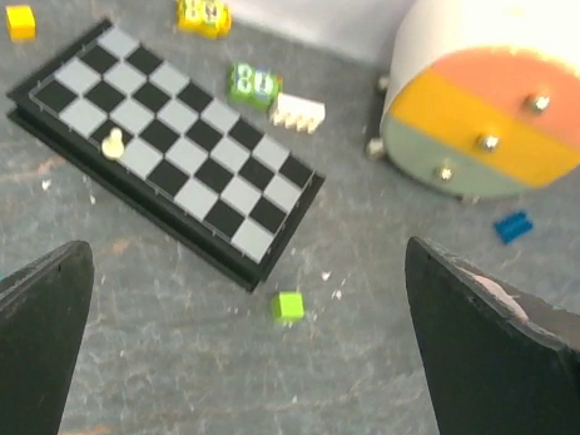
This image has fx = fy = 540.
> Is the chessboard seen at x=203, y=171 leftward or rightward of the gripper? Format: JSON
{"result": "left"}
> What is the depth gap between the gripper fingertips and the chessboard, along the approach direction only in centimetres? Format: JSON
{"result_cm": 29.5}
